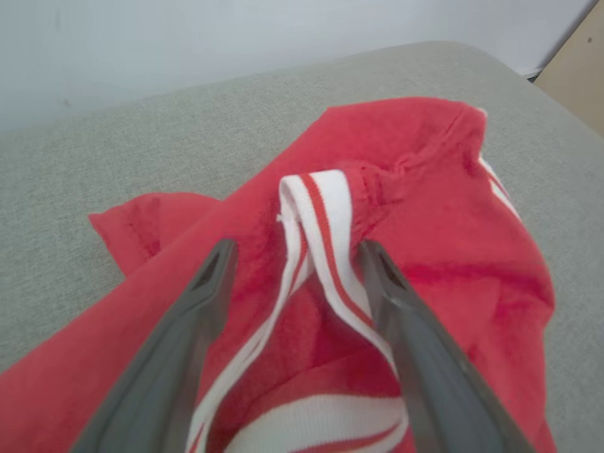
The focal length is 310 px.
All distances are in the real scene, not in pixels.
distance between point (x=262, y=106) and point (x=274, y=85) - 1.4 inches
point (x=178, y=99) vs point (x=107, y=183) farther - point (x=178, y=99)
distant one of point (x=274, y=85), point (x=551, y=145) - point (x=551, y=145)
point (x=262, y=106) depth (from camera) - 9.5 inches
